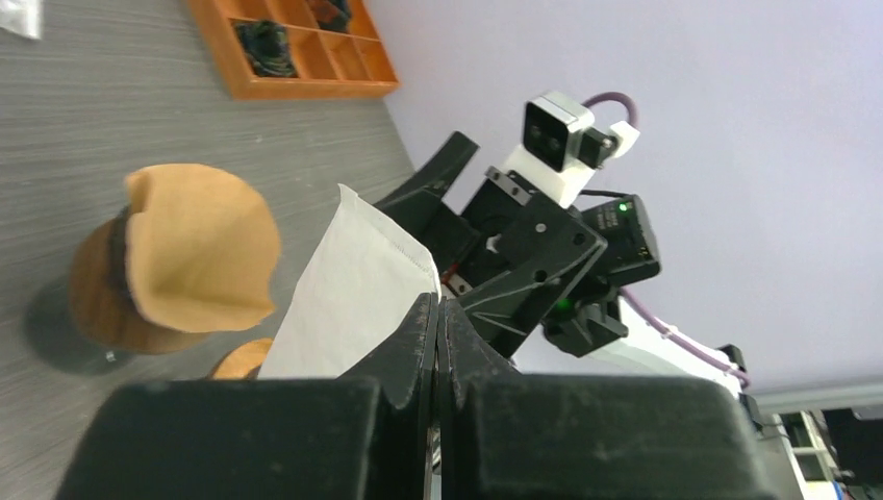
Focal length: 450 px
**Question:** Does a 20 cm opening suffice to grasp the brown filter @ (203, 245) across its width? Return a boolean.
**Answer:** True

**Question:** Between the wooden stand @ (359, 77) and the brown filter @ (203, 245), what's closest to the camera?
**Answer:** brown filter

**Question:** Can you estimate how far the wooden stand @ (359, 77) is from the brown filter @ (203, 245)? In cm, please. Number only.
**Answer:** 55.2

